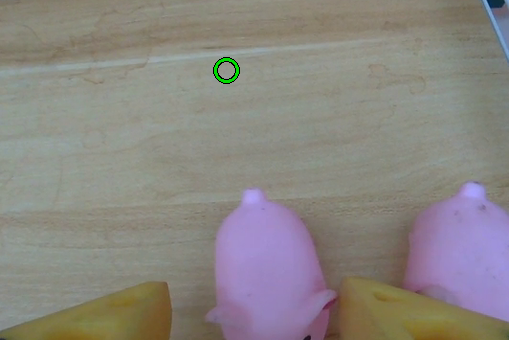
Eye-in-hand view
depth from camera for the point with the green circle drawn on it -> That's 0.162m.
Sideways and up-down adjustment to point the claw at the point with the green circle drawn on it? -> Roughly 0.010m left and 0.034m up.
